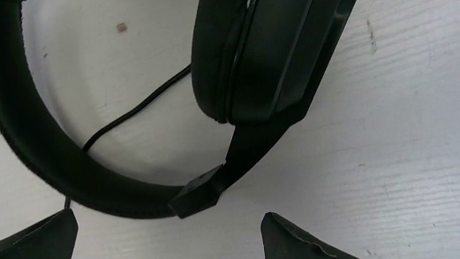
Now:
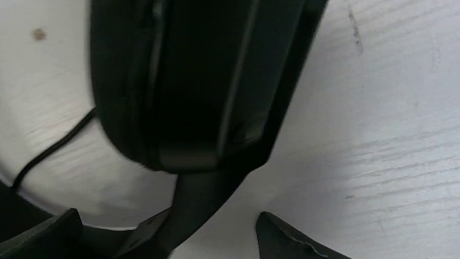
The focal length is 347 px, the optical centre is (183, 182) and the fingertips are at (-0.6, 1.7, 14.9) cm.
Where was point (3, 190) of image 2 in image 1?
[77, 151]
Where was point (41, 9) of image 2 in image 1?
[125, 8]
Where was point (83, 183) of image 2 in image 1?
[142, 149]
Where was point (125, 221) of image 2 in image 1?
[176, 179]
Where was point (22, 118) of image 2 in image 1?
[98, 93]
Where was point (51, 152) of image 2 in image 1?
[119, 122]
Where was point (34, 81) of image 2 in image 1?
[112, 64]
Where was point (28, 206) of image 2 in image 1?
[96, 165]
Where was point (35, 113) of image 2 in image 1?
[109, 90]
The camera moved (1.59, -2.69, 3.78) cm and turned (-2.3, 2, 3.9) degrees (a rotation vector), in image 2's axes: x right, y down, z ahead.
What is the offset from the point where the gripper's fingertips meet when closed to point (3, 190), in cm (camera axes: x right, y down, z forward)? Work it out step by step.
Same point in image 1: (77, 151)
Lens distortion: small
With the camera's turn undone = (77, 151) rotated by (2.3, -2, -3.9) degrees = (61, 144)
Parallax in x = 61 - 3 = 58 px
Pixels from centre = 61 - 183 = -122 px
Depth = (focal length * move right - pixels from centre * move ahead) / parallax = (347 * 1.59 - (-122) * 3.78) / 58 = (551.73 - (-461.16)) / 58 = 1012.89 / 58 = 17.5 cm
Right of the camera = (x - centre x) * depth / focal length = (3 - 183) * 17.5 / 347 = -9.1 cm
Down from the camera = (y - centre y) * depth / focal length = (190 - 182) * 17.5 / 347 = 0.4 cm
From the fingertips = (right, down, depth) - fingertips = (-9.1, 0.4, 17.5) - (-0.6, 1.7, 14.9) = (-8.5, -1.3, 2.6) cm
Is that point where the fingertips would close? no
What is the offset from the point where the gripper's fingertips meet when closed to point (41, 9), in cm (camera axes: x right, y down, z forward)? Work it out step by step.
Same point in image 1: (125, 8)
Lens distortion: small
With the camera's turn undone = (125, 8) rotated by (2.3, -2, -3.9) degrees = (99, -6)
Parallax in x = 99 - 41 = 58 px
Pixels from centre = 99 - 183 = -84 px
Depth = (focal length * move right - pixels from centre * move ahead) / parallax = (347 * 1.59 - (-84) * 3.78) / 58 = (551.73 - (-317.52)) / 58 = 869.25 / 58 = 15.0 cm
Right of the camera = (x - centre x) * depth / focal length = (41 - 183) * 15.0 / 347 = -6.1 cm
Down from the camera = (y - centre y) * depth / focal length = (9 - 182) * 15.0 / 347 = -7.5 cm
From the fingertips = (right, down, depth) - fingertips = (-6.1, -7.5, 15.0) - (-0.6, 1.7, 14.9) = (-5.5, -9.2, 0.1) cm
Is that point where the fingertips would close? no
